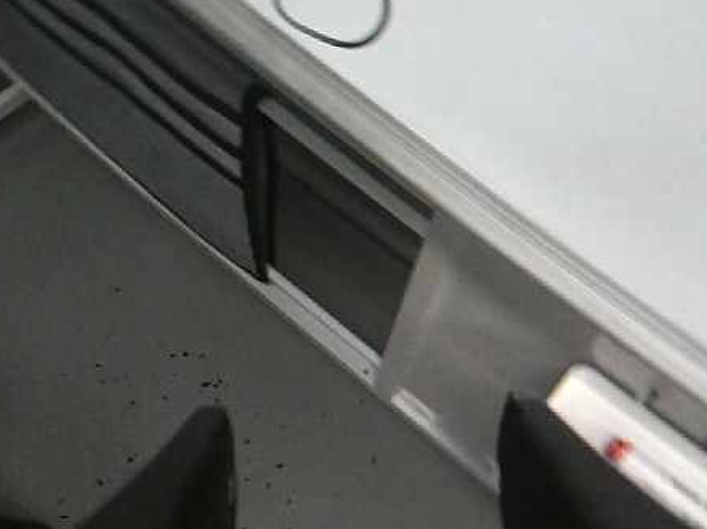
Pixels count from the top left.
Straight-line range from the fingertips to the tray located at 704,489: 14.2 inches.
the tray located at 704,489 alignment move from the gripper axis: Right: 7.0 inches; down: 7.8 inches.
